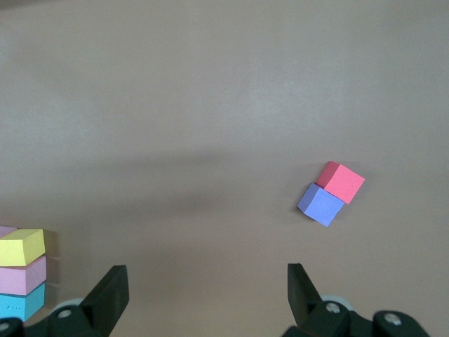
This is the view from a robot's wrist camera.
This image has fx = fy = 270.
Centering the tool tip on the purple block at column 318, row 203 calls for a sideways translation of one hundred ninety-eight millimetres to the right.
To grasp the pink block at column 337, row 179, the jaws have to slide right.
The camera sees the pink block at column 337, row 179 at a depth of five hundred thirty-four millimetres.
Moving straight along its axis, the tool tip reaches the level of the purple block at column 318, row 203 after three hundred seventy millimetres.
